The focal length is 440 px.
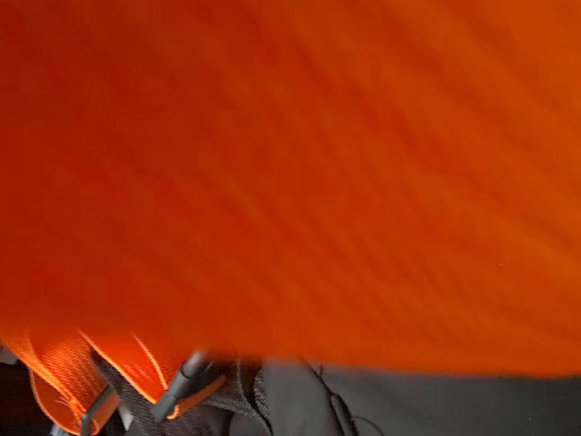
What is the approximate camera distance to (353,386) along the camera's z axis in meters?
0.173

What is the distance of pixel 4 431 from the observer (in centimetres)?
29.1

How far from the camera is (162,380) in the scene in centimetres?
20.8

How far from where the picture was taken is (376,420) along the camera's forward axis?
0.162m

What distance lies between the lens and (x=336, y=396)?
0.173 m

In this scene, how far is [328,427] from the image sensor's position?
168 millimetres

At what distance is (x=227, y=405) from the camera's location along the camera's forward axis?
211mm

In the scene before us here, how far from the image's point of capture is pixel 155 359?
8.28 inches

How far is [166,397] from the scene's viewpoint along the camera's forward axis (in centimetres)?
20.6
